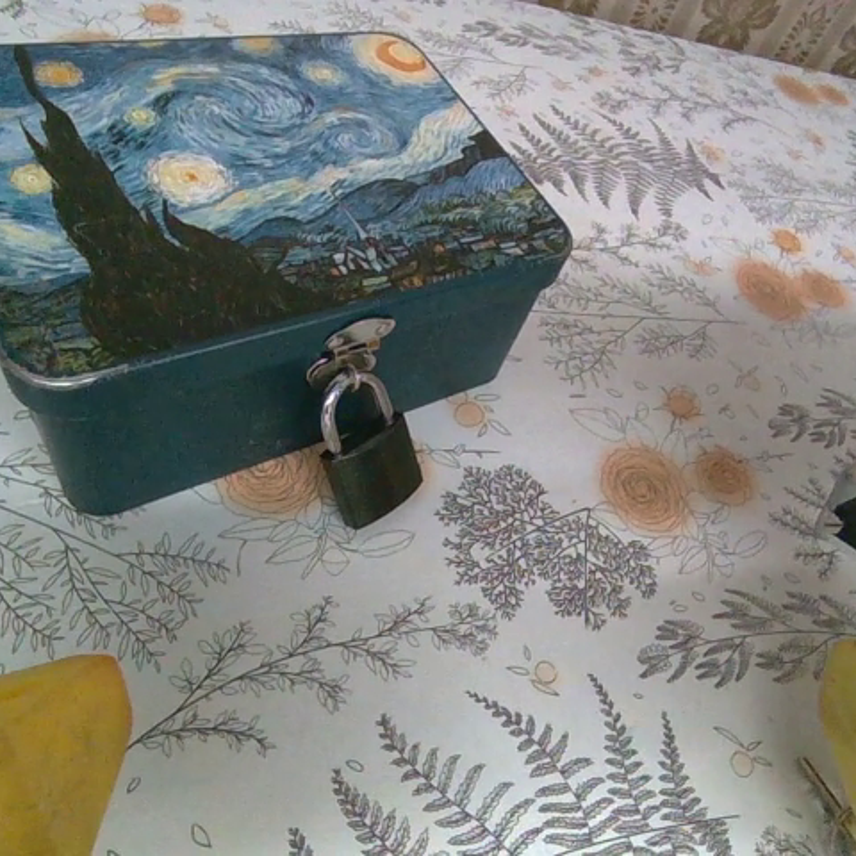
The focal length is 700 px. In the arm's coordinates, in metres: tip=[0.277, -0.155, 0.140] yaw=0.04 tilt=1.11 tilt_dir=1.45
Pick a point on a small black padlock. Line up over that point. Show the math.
Small black padlock: at (368, 468)
Spot straight below the gripper: (335, 812)
Offset right in the image ≈ -0.002 m
Offset up in the image ≈ 0.095 m
Image right, in the arm's axes = (cos(yaw), sin(yaw)) = (cos(0.04), sin(0.04)) = (0.999, 0.040)
Image up, in the arm's axes = (-sin(yaw), cos(yaw)) = (-0.040, 0.999)
Move = offset right × image right + offset up × image up = -0.002 × (0.999, 0.040) + 0.095 × (-0.040, 0.999) = (-0.006, 0.095) m
Target = tip + move = (0.277, -0.155) + (-0.006, 0.095) = (0.271, -0.060) m
Length of the move = √((-0.006)² + 0.095²) = 0.095 m
Lined up before moving (within 0.02 m)? 0.095 ≥ 0.02, so no
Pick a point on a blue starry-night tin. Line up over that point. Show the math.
Blue starry-night tin: at (222, 232)
Spot straight below the gripper: (335, 812)
Offset right in the image ≈ -0.057 m
Offset up in the image ≈ 0.131 m
Image right, in the arm's axes = (cos(yaw), sin(yaw)) = (cos(0.04), sin(0.04)) = (0.999, 0.040)
Image up, in the arm's axes = (-sin(yaw), cos(yaw)) = (-0.040, 0.999)
Move = offset right × image right + offset up × image up = -0.057 × (0.999, 0.040) + 0.131 × (-0.040, 0.999) = (-0.062, 0.129) m
Target = tip + move = (0.277, -0.155) + (-0.062, 0.129) = (0.215, -0.026) m
Length of the move = √((-0.062)² + 0.129²) = 0.143 m
Lined up before moving (within 0.02 m)? 0.143 ≥ 0.02, so no
